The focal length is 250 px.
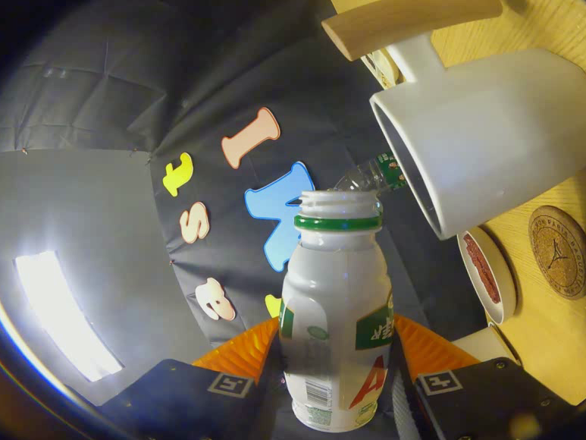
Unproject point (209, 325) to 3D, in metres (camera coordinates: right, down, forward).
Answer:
(-0.473, 0.640, 1.176)

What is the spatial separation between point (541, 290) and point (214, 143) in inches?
45.70

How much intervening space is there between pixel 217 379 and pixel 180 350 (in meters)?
1.807

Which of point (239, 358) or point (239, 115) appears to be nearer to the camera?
point (239, 358)

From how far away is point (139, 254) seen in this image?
1.351 m

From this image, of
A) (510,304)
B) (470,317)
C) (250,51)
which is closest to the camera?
(510,304)

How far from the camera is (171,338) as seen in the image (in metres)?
1.360

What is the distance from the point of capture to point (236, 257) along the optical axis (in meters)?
1.016

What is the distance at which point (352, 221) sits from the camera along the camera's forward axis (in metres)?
0.093

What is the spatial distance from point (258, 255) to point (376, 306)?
890 mm

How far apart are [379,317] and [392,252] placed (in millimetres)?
657

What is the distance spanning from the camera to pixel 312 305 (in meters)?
0.094

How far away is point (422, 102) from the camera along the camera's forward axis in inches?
2.00

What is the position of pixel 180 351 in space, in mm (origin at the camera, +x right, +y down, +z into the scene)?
(-835, 1029, 1372)

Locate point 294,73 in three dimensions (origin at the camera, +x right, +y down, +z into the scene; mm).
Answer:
(-23, -641, 801)

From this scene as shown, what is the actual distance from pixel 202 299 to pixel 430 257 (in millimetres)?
1080

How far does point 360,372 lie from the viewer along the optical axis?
3.65 inches

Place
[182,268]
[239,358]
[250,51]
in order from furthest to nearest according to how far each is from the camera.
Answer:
[182,268] > [250,51] > [239,358]

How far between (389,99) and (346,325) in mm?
93

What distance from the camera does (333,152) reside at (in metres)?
0.780

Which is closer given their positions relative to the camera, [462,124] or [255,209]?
[462,124]

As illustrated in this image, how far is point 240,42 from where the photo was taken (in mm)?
720

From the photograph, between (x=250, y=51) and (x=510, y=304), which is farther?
(x=250, y=51)
